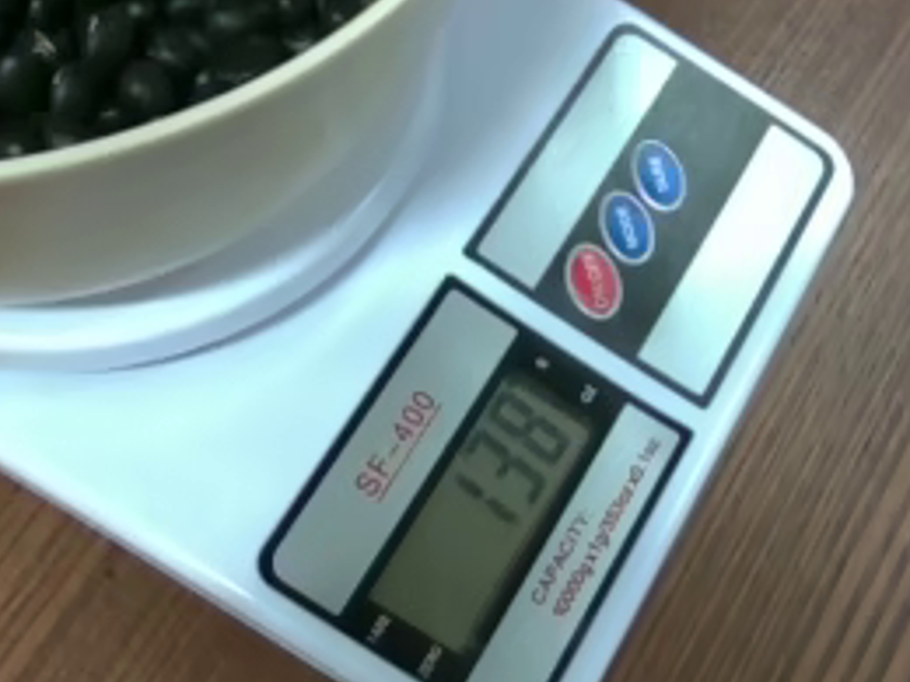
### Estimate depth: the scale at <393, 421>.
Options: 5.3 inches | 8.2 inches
8.2 inches

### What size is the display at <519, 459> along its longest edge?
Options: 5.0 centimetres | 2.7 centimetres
5.0 centimetres

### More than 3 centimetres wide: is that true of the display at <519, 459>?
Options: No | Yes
No

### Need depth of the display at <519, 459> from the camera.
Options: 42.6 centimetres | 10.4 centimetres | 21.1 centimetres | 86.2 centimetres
21.1 centimetres

